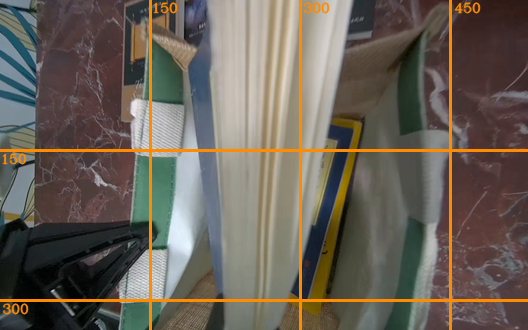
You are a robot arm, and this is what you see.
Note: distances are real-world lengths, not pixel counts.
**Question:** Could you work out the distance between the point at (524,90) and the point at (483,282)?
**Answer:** 8.1 inches

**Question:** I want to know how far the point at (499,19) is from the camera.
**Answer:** 12.1 inches

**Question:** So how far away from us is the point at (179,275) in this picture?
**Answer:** 8.3 inches

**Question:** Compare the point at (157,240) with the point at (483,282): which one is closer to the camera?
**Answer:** the point at (157,240)

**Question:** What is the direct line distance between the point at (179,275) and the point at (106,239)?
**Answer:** 2.8 inches

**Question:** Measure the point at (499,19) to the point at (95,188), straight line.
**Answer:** 26.8 inches

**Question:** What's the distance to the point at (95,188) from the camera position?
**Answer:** 19.4 inches

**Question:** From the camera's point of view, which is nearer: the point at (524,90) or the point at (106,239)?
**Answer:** the point at (106,239)

